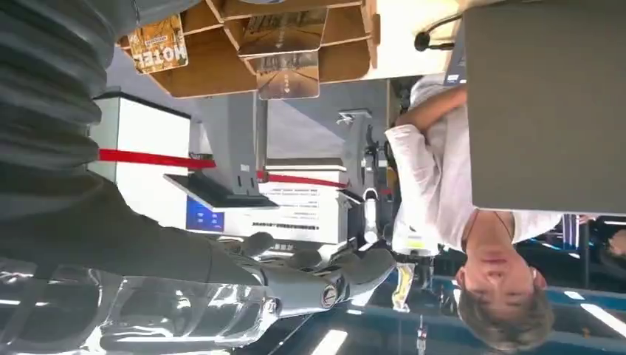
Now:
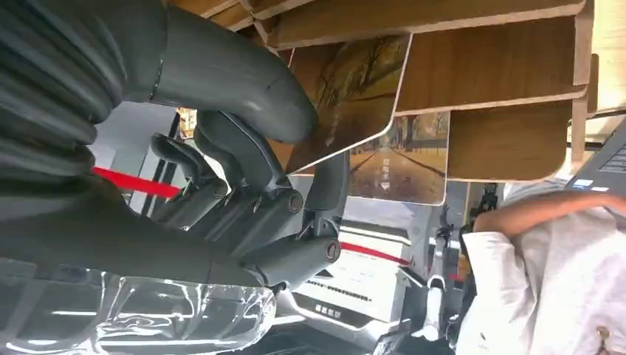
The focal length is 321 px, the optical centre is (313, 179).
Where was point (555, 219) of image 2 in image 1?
[449, 111]
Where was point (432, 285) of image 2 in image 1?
[367, 197]
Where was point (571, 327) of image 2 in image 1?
[463, 189]
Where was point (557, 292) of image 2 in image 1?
[452, 166]
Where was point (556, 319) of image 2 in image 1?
[453, 186]
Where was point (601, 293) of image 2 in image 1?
hidden
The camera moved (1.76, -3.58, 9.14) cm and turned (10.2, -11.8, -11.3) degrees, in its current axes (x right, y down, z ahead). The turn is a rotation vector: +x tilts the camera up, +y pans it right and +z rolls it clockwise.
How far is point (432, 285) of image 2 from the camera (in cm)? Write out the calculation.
Same point in image 1: (367, 197)
Lens distortion: small
With the camera's turn undone = (367, 197) rotated by (-10.2, 11.8, 11.3) degrees = (430, 276)
Parallax in y = 276 - 285 = -9 px, too small to triangulate
Depth by eye ≈ 196.4 cm
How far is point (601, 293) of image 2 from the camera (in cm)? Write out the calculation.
Same point in image 1: hidden, so can't triangulate
Depth by eye ≈ 63.6 cm
